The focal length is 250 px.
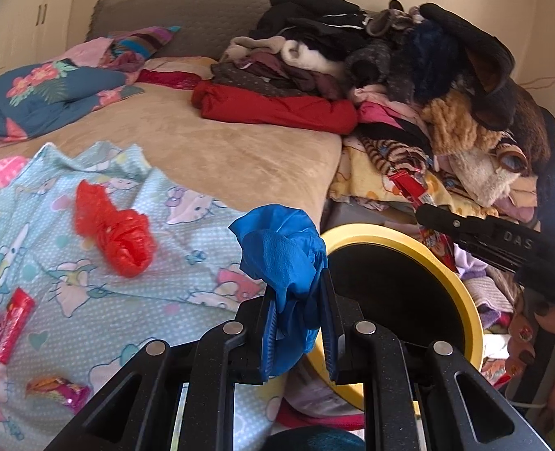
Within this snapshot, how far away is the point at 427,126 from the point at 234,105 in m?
0.619

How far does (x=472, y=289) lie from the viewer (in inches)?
17.64

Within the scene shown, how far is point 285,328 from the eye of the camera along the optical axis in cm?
10.6

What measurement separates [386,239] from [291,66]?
70.9 centimetres

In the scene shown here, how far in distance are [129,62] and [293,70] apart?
79.2 cm

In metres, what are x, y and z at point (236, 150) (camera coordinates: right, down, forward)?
(-0.095, -0.170, 0.552)

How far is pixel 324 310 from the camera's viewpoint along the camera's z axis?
90 millimetres

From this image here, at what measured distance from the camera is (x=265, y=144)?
0.596 m

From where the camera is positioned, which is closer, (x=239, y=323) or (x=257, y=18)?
(x=239, y=323)

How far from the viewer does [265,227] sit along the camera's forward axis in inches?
4.75

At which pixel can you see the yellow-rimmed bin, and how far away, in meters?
[463, 294], 0.290 meters

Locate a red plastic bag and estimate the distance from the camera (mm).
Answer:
(114, 230), 232 mm

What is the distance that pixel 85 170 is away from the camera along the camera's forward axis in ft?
1.115

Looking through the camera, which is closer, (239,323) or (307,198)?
(239,323)

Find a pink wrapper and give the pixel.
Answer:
(60, 390)

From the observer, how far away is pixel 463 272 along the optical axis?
51.7 centimetres

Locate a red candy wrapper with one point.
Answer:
(14, 325)

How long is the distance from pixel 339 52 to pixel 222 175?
639mm

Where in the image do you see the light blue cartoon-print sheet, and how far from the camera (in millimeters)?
(91, 296), 211 millimeters

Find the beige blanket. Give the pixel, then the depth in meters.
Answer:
[222, 140], 0.584 meters

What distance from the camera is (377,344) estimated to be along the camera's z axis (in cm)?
6.7

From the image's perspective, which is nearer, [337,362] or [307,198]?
[337,362]

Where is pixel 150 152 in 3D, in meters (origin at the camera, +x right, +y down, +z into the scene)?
(-0.278, -0.156, 0.482)
